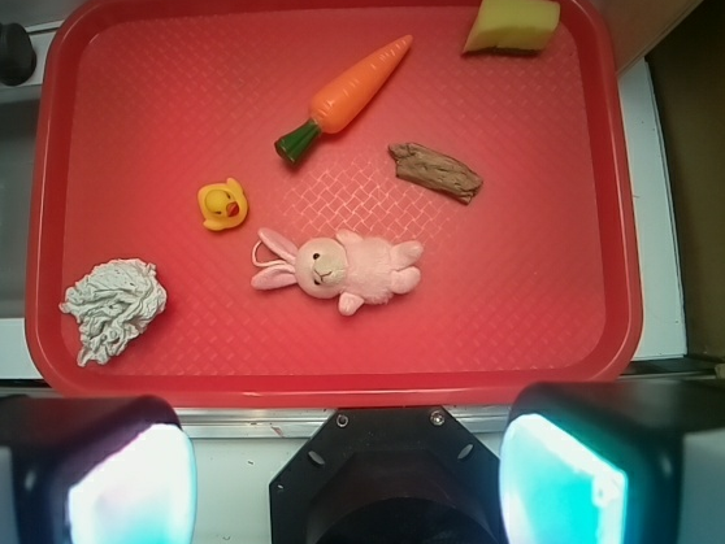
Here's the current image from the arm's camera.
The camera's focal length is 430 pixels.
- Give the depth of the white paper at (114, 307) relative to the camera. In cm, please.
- ~26.6 cm
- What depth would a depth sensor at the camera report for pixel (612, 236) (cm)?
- ~29.6 cm
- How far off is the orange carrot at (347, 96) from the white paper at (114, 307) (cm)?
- ~20.7 cm
